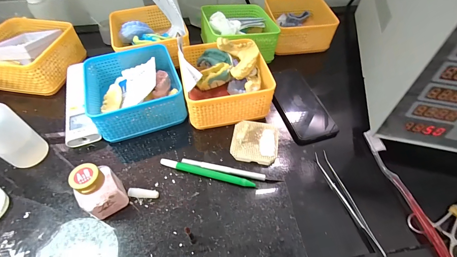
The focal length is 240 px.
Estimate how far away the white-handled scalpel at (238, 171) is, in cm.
32.0
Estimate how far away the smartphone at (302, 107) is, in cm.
41.8
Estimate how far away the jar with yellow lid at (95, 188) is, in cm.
26.9
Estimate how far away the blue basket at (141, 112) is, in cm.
37.4
